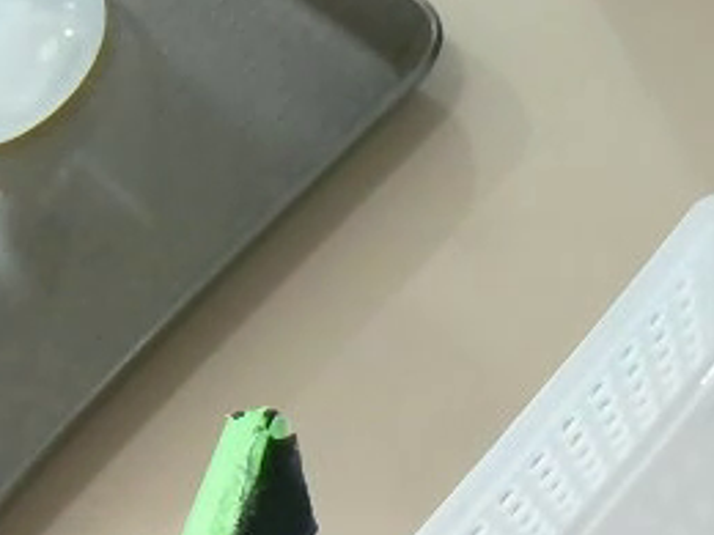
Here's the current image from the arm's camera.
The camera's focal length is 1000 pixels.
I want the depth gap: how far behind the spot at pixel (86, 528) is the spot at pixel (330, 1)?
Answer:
65 millimetres
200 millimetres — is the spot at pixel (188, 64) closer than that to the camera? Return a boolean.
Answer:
false
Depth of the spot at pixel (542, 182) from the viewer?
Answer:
366 millimetres
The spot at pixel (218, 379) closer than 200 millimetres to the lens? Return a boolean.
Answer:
false
